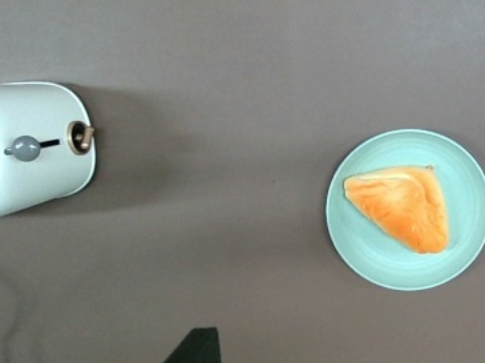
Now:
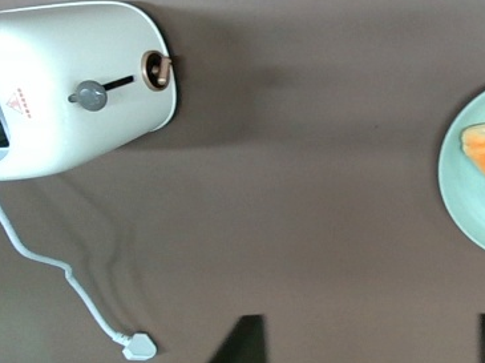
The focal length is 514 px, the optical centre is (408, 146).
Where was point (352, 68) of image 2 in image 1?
[252, 133]
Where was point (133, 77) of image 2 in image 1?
[59, 141]
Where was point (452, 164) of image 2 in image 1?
[337, 210]
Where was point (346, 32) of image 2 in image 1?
[247, 105]
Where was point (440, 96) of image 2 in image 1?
[325, 153]
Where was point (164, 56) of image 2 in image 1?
[87, 126]
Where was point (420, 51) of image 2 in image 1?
[307, 117]
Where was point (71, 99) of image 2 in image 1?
[6, 151]
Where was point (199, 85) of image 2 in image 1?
[117, 153]
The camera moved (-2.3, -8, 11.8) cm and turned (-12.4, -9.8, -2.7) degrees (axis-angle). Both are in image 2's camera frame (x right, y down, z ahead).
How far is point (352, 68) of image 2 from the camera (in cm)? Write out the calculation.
Same point in image 1: (252, 133)
Lens distortion: small
Corrected for the turn = (252, 133) rotated by (12.4, 9.8, 2.7) degrees = (345, 16)
Disparity in y = 16 - 68 = -52 px
Pixels from centre = 16 - 146 = -130 px
Depth = (focal length * move down - pixels from centre * move ahead) / disparity = (514 * (-8) - (-130) * 11.8) / (-52) = (-4112 - (-1534)) / (-52) = -2578 / (-52) = 49.6 cm
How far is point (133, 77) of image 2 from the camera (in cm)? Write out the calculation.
Same point in image 1: (59, 141)
Lens distortion: small
Corrected for the turn = (59, 141) rotated by (12.4, 9.8, 2.7) degrees = (171, 20)
Disparity in y = 20 - 77 = -57 px
Pixels from centre = 20 - 146 = -126 px
Depth = (focal length * move down - pixels from centre * move ahead) / disparity = (514 * (-8) - (-126) * 11.8) / (-57) = (-4112 - (-1486.8)) / (-57) = -2625.2 / (-57) = 46.1 cm
